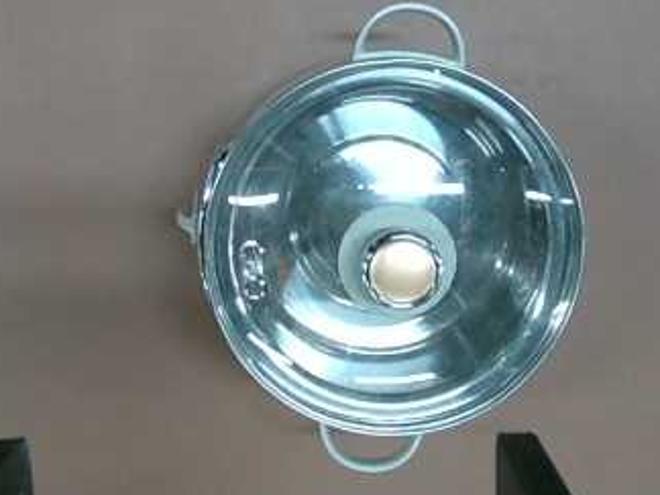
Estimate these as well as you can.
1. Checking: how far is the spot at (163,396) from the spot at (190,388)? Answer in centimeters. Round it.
2 cm
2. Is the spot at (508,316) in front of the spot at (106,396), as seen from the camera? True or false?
True
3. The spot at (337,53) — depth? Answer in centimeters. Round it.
60 cm
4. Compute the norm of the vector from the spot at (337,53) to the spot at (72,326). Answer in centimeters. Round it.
30 cm
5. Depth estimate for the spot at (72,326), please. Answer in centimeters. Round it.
64 cm
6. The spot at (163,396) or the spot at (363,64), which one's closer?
The spot at (363,64)
